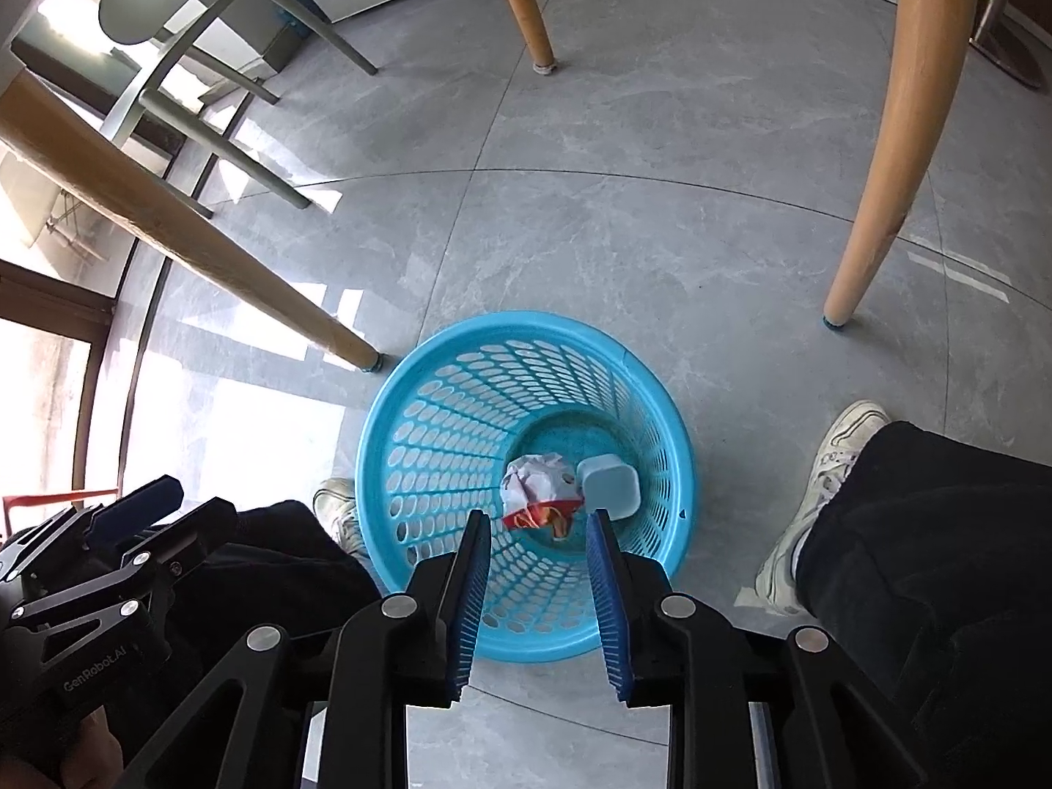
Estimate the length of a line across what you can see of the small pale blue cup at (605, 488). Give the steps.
True span ≈ 6.7 cm
Edge pixels: (582, 494), (639, 480)
Apparent span = √((639 - 582)² + (494 - 480)²) = 59 px
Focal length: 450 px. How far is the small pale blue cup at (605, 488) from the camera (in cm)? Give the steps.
Distance from the camera = focal length × true span / apparent span = 450 × 6.7 / 59 = 51.1 cm
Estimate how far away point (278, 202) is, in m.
0.823
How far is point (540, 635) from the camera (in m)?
0.321
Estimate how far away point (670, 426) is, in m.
0.299
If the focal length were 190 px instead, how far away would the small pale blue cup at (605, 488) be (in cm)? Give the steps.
Distance from the camera = focal length × true span / apparent span = 190 × 6.7 / 59 = 21.6 cm
